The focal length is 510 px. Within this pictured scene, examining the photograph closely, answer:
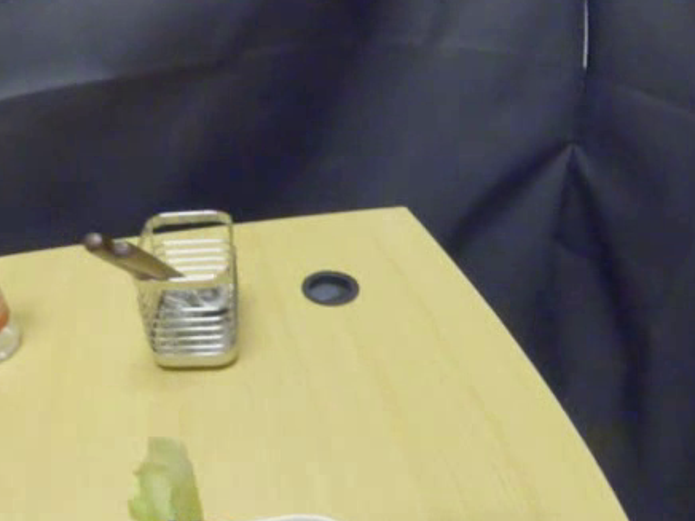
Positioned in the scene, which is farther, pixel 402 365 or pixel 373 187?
pixel 373 187

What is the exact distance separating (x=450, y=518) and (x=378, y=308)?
0.25 m

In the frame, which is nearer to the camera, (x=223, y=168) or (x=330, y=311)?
(x=330, y=311)

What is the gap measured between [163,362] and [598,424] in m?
0.72

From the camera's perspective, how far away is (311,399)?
0.39 meters

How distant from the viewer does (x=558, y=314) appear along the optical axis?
0.85 metres

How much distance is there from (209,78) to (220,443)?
1.724ft

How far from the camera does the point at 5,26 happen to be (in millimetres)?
483

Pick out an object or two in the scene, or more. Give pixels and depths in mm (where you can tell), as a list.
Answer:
- leafy greens (164,485)
- wooden table (434,424): 377 mm
- knife handle (131,257): 294 mm
- wire rack (192,293)

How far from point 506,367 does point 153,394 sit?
0.31 meters

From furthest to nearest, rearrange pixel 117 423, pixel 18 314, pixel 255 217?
pixel 255 217 > pixel 18 314 > pixel 117 423

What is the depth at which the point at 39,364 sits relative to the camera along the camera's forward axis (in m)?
0.38

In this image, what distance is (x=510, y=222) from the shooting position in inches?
33.70

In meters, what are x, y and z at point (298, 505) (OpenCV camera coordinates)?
(-0.022, 0.180, 0.297)

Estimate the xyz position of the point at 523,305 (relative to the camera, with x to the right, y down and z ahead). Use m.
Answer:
(0.332, 0.084, 0.910)

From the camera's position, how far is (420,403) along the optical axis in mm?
397

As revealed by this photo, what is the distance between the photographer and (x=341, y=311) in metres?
0.49

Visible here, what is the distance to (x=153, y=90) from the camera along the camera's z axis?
607mm
